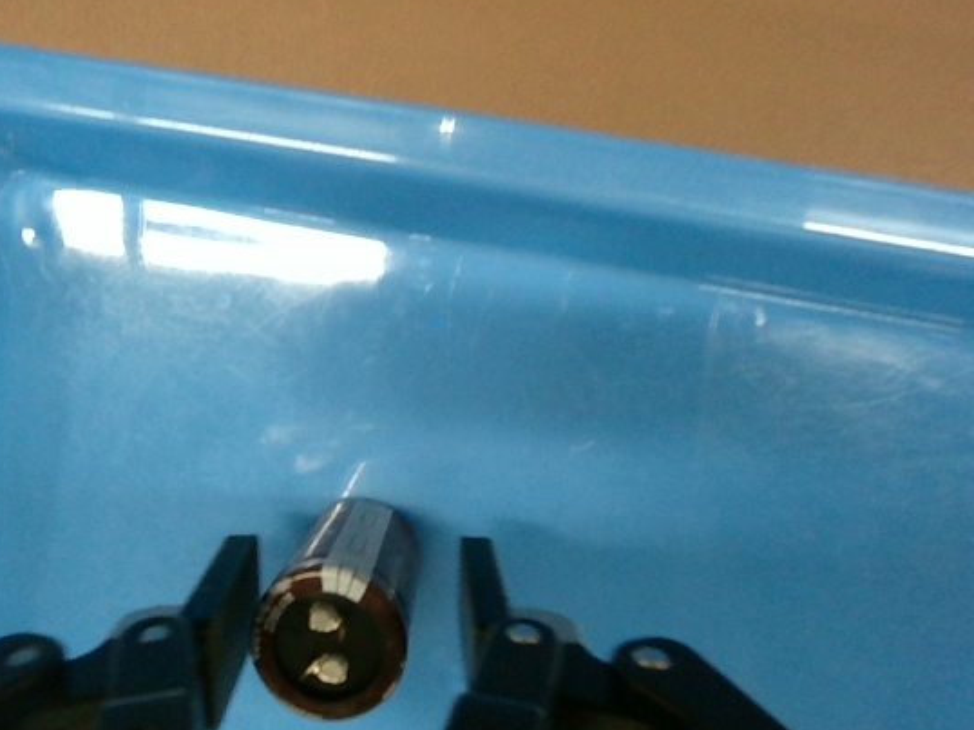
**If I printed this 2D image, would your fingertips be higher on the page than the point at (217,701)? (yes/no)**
yes

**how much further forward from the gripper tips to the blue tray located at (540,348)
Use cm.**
1.4 cm

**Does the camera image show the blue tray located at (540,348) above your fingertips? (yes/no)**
yes

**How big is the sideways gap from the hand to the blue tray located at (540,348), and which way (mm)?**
right: 45 mm

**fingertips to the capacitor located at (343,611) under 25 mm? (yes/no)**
no

